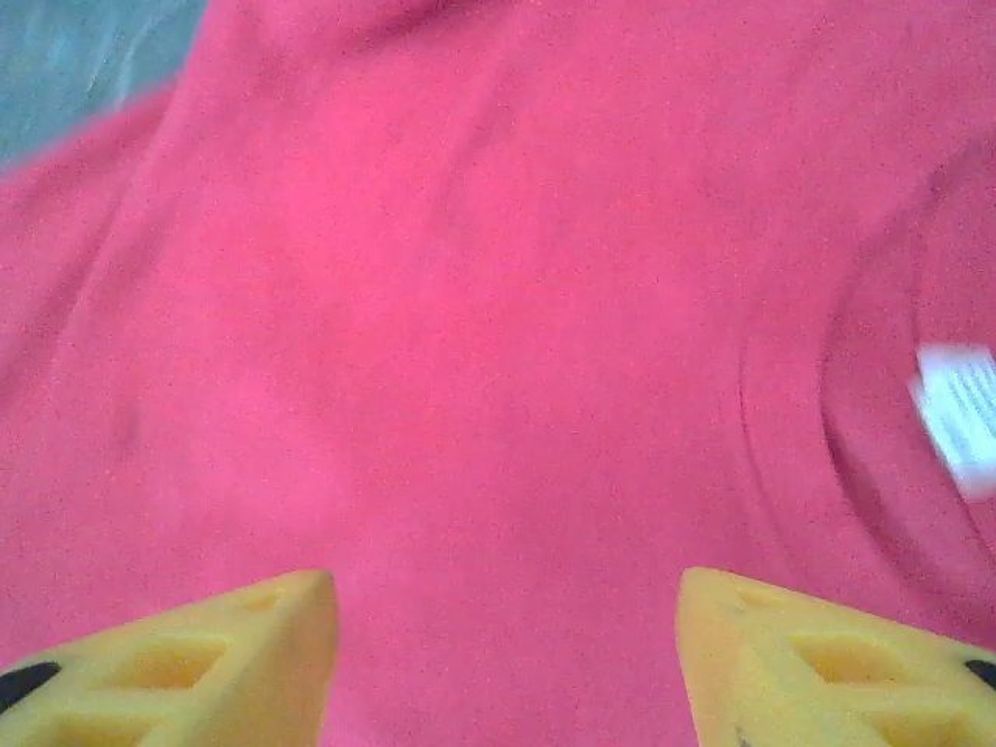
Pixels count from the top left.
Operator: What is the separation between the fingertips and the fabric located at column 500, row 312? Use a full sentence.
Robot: From the fingertips, the distance to the fabric located at column 500, row 312 comes to 0.125 m.
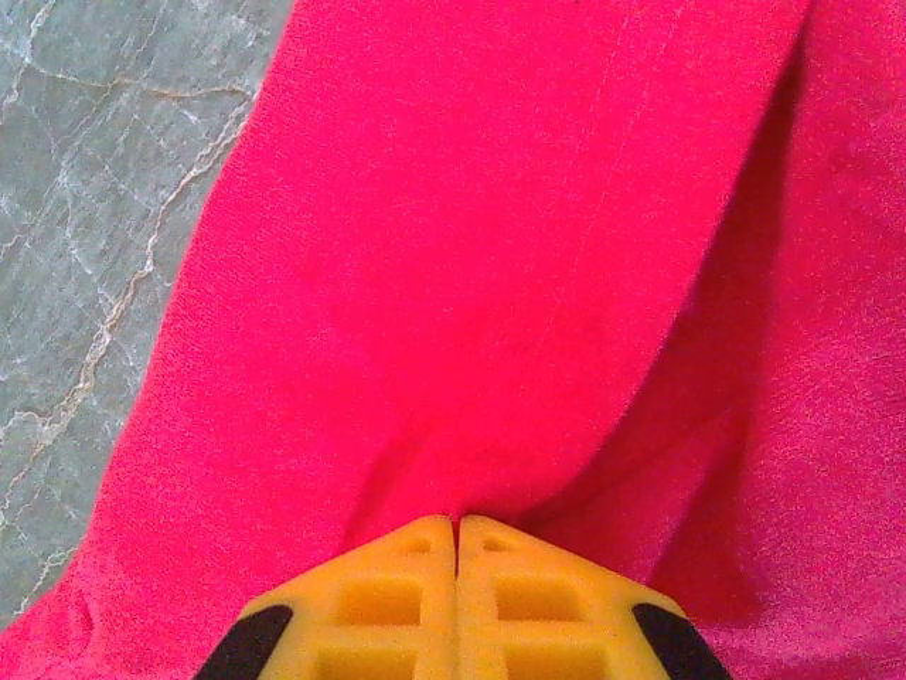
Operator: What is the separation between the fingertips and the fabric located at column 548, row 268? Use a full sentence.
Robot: From the fingertips, the distance to the fabric located at column 548, row 268 comes to 0.049 m.
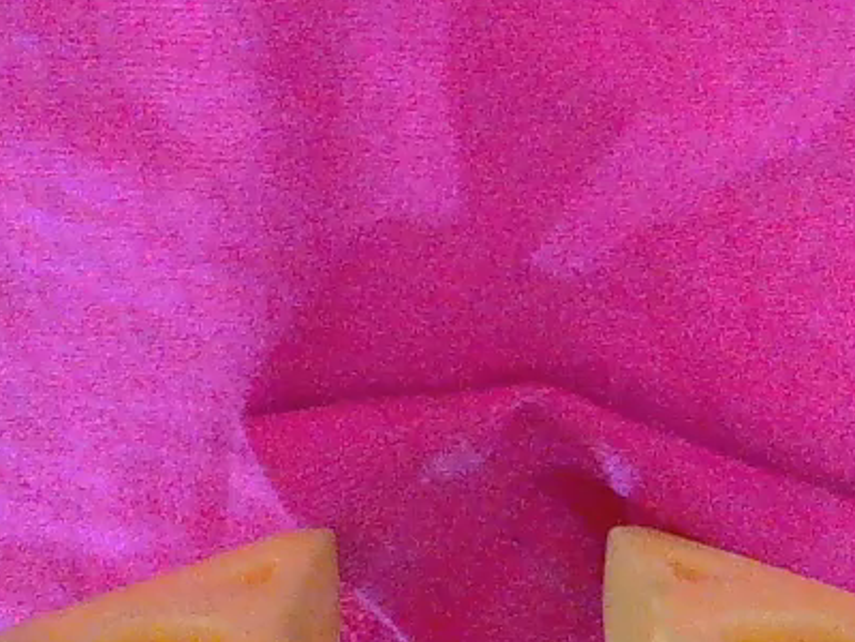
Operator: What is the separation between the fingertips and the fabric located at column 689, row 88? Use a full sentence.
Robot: From the fingertips, the distance to the fabric located at column 689, row 88 comes to 0.057 m.
